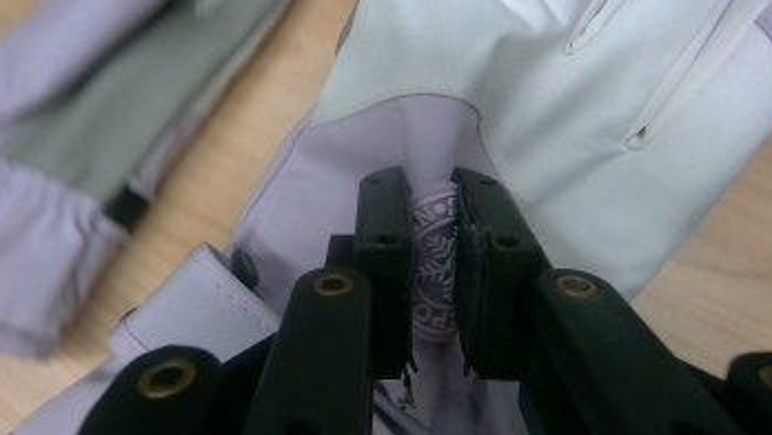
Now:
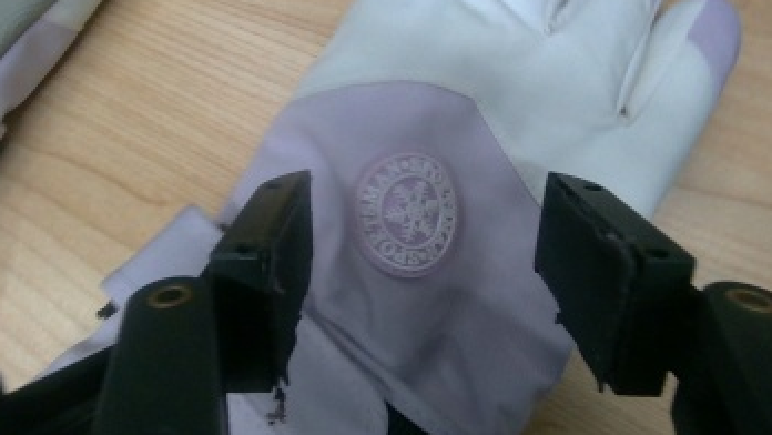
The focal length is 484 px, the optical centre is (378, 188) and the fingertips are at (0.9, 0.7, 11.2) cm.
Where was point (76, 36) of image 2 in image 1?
[204, 123]
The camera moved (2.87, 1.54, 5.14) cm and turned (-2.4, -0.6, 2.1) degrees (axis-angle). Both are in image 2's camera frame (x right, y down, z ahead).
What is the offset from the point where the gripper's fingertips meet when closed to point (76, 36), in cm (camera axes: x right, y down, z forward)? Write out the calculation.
Same point in image 1: (204, 123)
Lens distortion: small
With the camera's turn undone = (204, 123) rotated by (2.4, 0.6, -2.1) degrees = (206, 109)
Shift in x = 206 - 76 = 130 px
Pixels from centre = 206 - 378 = -172 px
Depth = (focal length * move right - pixels from centre * move ahead) / shift = (484 * 2.87 - (-172) * 5.14) / 130 = (1389.08 - (-884.08)) / 130 = 2273.16 / 130 = 17.5 cm
Right of the camera = (x - centre x) * depth / focal length = (76 - 378) * 17.5 / 484 = -10.9 cm
Down from the camera = (y - centre y) * depth / focal length = (36 - 188) * 17.5 / 484 = -5.5 cm
From the fingertips = (right, down, depth) - fingertips = (-10.9, -5.5, 17.5) - (0.9, 0.7, 11.2) = (-11.8, -6.2, 6.3) cm
Is that point where the fingertips would close? no
